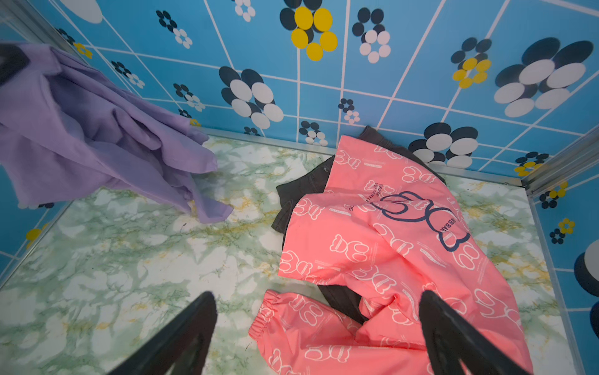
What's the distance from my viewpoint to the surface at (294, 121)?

~566 mm

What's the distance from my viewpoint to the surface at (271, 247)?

~459 mm

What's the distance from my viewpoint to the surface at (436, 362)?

~74 mm

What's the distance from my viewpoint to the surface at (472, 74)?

~375 mm

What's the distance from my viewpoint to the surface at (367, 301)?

~330 mm

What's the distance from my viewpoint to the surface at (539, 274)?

~415 mm

